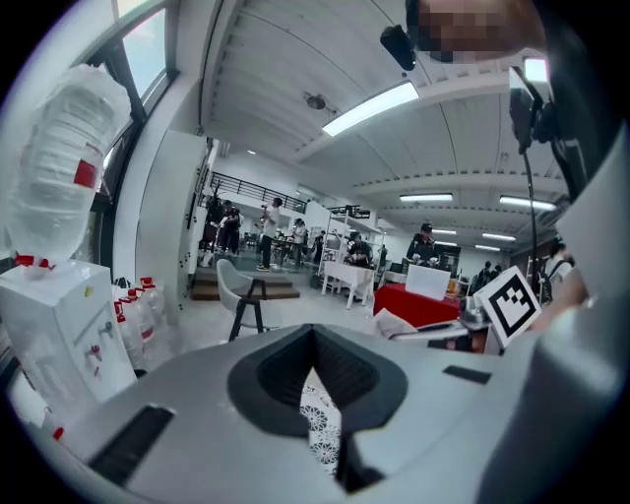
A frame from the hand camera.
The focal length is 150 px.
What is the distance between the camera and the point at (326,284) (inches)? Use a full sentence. The distance between the lens and the point at (326,284) is 126.8 inches.
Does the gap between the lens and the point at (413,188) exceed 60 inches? yes
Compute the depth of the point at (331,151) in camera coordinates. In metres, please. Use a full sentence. The range from the camera to the point at (331,151) is 2.547 metres.
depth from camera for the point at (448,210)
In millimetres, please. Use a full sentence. From where the picture was taken, the point at (448,210) is about 3525 millimetres away.
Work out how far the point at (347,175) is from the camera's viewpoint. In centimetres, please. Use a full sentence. Seen from the camera, the point at (347,175) lies at a depth of 341.0 centimetres.
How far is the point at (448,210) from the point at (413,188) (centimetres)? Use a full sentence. Between the point at (448,210) and the point at (413,188), the distance is 189.9 centimetres.
